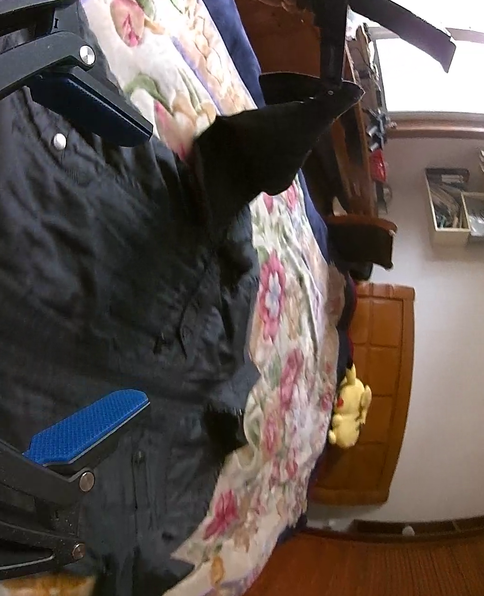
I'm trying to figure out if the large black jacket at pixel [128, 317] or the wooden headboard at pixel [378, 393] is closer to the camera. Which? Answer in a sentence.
The large black jacket is the nearer one.
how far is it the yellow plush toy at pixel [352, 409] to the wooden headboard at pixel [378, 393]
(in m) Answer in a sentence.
The distance is about 0.25 m.
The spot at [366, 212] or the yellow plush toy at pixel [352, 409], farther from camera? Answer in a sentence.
The spot at [366, 212] is further away.
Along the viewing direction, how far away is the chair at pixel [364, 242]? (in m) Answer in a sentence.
It's about 1.35 m away.
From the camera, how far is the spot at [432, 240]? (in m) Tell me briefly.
Roughly 1.69 m.
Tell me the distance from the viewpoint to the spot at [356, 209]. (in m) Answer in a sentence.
The camera is 1.73 m from the spot at [356, 209].
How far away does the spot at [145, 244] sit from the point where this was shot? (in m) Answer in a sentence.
I'd say 0.27 m.
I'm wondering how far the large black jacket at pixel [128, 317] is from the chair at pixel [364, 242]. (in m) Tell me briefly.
Just about 1.32 m.
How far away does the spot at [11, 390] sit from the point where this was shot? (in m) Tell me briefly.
Somewhere near 0.14 m.
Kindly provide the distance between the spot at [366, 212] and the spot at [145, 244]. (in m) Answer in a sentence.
My estimate is 1.77 m.
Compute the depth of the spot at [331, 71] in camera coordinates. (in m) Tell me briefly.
Somewhere near 0.21 m.
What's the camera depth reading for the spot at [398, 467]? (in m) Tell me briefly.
Maybe 1.45 m.
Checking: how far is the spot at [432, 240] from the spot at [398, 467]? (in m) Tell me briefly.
Best guess: 1.47 m.
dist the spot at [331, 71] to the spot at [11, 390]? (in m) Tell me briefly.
0.36 m or so.
